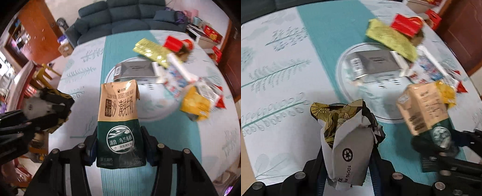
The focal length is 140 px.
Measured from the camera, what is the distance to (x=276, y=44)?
0.897 ft

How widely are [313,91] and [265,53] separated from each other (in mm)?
156

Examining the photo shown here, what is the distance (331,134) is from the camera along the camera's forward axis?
3.70 inches

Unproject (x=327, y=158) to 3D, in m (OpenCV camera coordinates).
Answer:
(-0.022, 0.039, 0.085)

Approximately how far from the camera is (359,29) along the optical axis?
354mm

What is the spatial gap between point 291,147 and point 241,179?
850 mm

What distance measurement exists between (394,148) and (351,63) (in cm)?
17.9

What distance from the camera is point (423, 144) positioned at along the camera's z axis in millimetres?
146

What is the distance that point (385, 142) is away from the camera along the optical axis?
23.4 centimetres

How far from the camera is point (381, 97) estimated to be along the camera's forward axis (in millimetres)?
273

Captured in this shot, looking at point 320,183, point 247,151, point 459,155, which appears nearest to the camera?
point 320,183

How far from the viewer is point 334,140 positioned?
0.09 metres

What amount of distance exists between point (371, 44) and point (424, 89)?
0.695 ft

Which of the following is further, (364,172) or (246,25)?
(246,25)

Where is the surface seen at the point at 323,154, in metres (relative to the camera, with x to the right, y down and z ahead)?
(-0.025, 0.038, 0.088)

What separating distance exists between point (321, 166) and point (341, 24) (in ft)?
1.18

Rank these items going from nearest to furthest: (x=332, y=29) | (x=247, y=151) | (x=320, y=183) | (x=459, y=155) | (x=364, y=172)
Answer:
(x=320, y=183) < (x=364, y=172) < (x=247, y=151) < (x=459, y=155) < (x=332, y=29)

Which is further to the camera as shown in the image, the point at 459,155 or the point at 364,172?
the point at 459,155

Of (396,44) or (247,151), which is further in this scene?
(396,44)

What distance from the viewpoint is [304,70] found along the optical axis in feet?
0.85

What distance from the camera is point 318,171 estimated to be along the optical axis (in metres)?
0.08

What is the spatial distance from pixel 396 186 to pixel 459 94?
39.9 cm

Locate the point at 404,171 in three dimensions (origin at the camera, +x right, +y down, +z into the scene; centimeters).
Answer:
(7.9, 12.5, 21.9)
